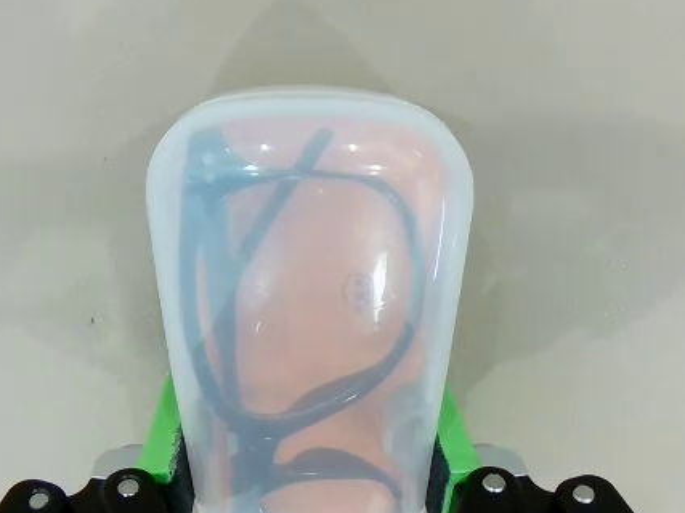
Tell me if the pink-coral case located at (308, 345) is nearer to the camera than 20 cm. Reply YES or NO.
YES.
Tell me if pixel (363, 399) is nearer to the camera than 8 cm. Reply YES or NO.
NO.
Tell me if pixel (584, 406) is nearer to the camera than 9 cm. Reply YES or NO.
NO.
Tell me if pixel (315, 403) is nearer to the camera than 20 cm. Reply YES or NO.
YES.
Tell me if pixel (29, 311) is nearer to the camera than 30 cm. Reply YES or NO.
YES.
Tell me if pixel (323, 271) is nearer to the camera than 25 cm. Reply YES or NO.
YES.
